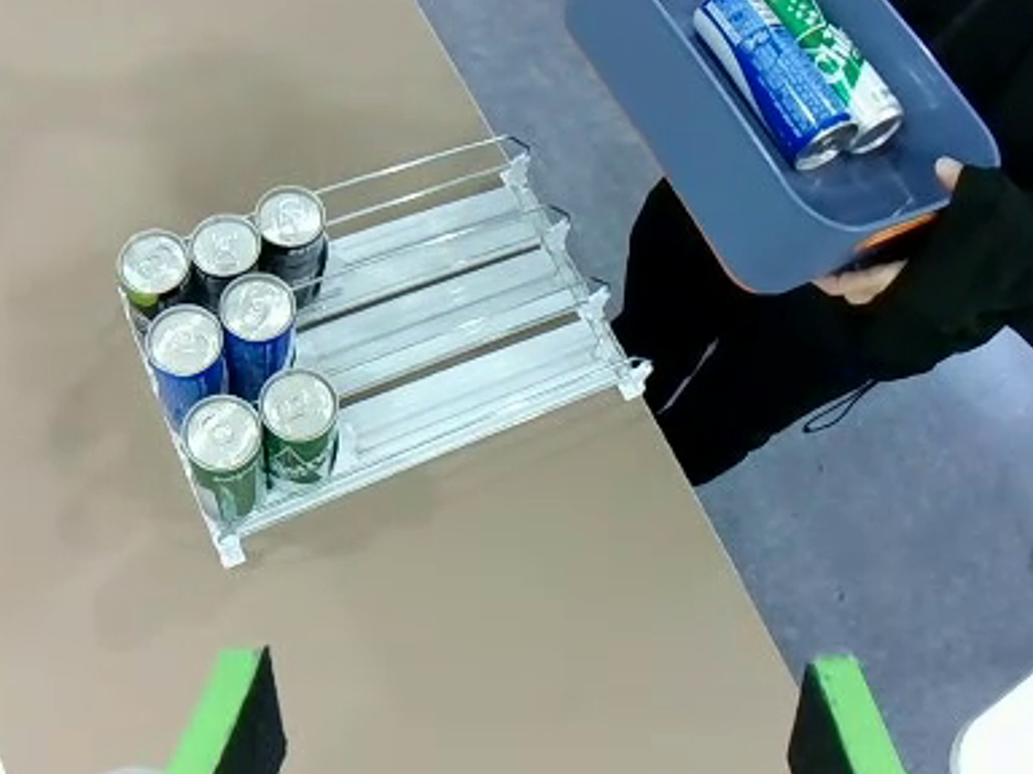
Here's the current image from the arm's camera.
object width the green can at (219,431) (centimetres): 5
camera range to the blue bin at (781,229) (centimetres): 54
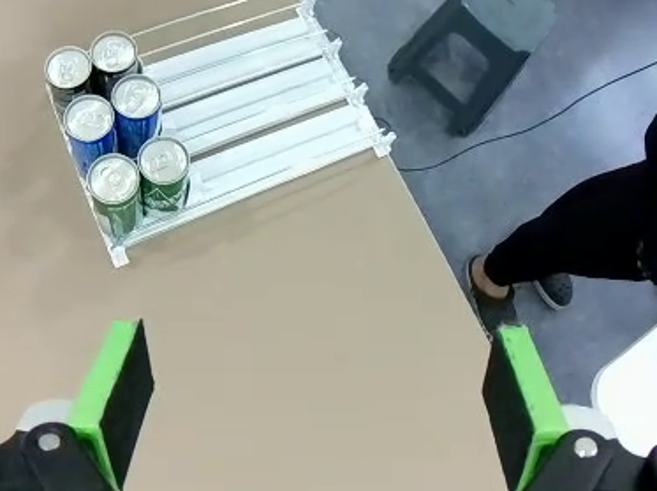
camera range to the green can at (115,175) (centimetres): 60
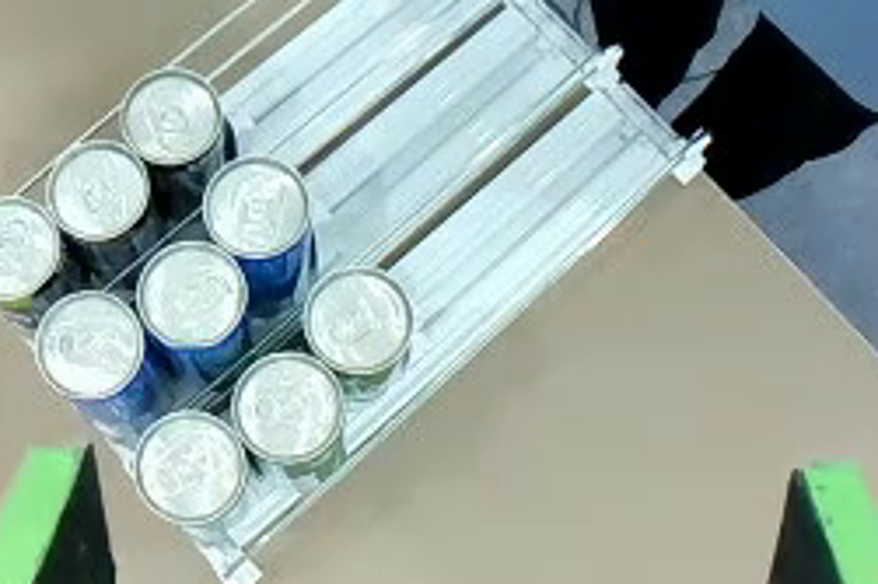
camera range to the can at (358,305) (centimetres): 58
